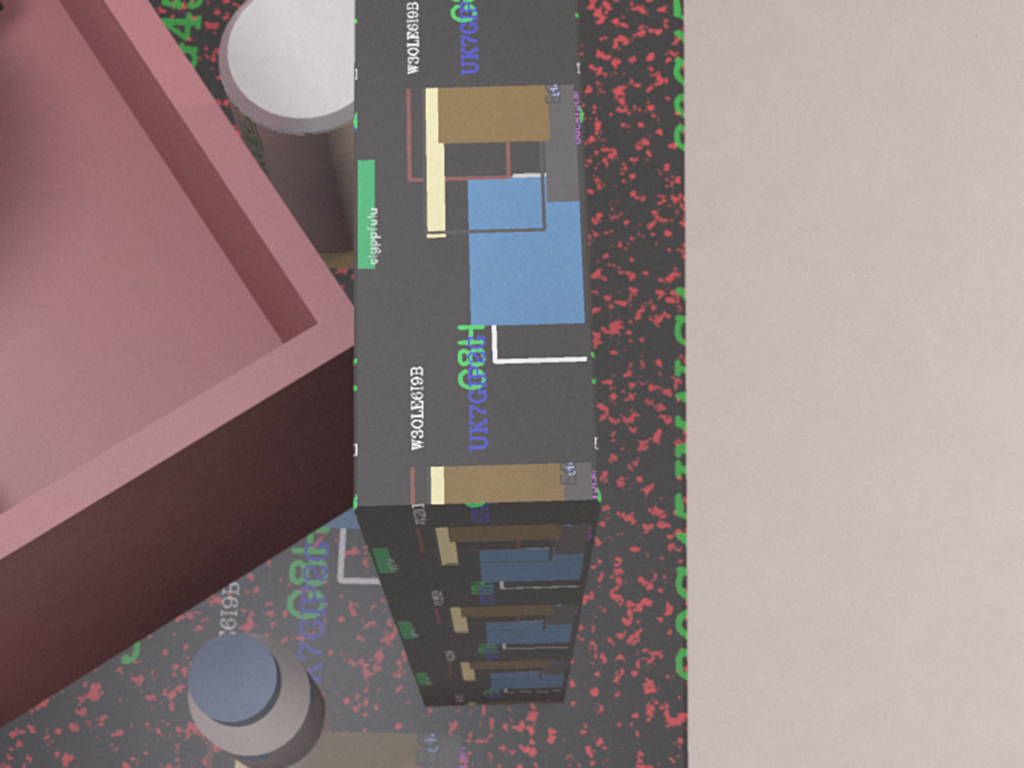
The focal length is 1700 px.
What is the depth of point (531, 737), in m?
0.68
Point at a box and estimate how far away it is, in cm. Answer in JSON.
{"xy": [474, 340], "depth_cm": 39.5}
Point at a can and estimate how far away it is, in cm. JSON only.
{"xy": [298, 107], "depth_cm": 63.1}
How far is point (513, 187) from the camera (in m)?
0.41
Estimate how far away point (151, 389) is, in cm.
72.1
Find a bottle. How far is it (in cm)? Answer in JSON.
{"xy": [257, 701], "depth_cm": 57.3}
